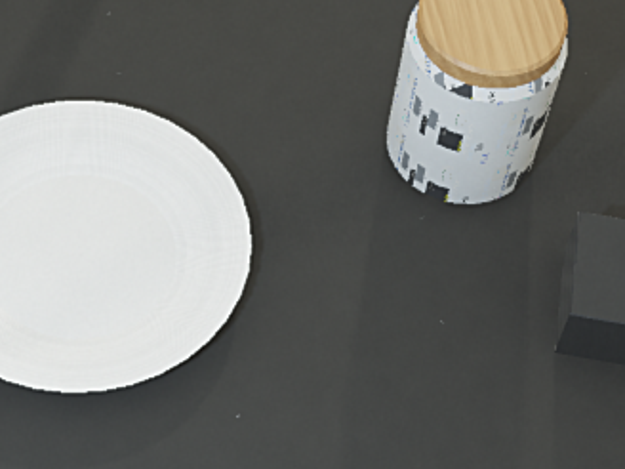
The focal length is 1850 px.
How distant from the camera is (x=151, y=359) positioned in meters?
0.970

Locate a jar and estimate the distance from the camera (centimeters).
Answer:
(477, 81), 96.6 centimeters

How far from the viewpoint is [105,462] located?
37.52 inches

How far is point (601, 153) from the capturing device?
108.8 centimetres

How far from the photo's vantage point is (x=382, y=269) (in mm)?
1032

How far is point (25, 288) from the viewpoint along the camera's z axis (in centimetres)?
100.1

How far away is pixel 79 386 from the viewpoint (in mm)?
954

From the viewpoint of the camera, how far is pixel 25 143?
3.419 ft
